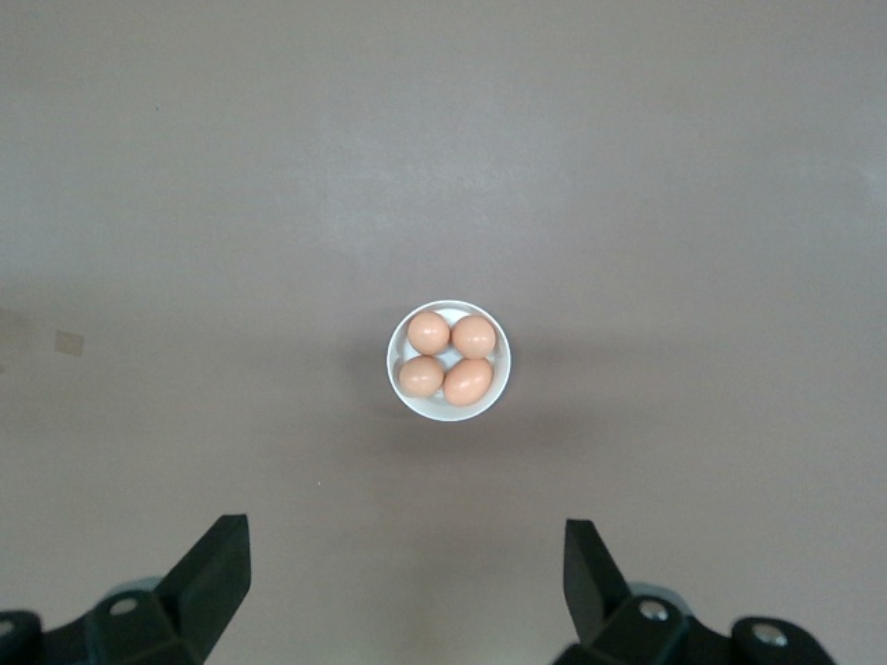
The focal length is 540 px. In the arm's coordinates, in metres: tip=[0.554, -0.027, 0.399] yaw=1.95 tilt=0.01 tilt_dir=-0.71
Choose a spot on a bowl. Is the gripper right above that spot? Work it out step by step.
Bowl: pixel (446, 360)
Going straight down, the gripper lands at: (436, 352)
Offset right in the picture ≈ 0.010 m
Offset up in the picture ≈ -0.012 m
Picture right, in the arm's axes = (cos(yaw), sin(yaw)) = (cos(1.95), sin(1.95)) = (-0.370, 0.929)
Picture up, in the arm's axes = (-sin(yaw), cos(yaw)) = (-0.929, -0.370)
Move = offset right × picture right + offset up × picture up = 0.010 × (-0.370, 0.929) + (-0.012) × (-0.929, -0.370) = (0.007, 0.014) m
New position = tip + move = (0.554, -0.027) + (0.007, 0.014) = (0.561, -0.013) m
Length of the move = √(0.007² + 0.014²) = 0.016 m
Lined up (within 0.02 m)? 0.016 < 0.02, so yes
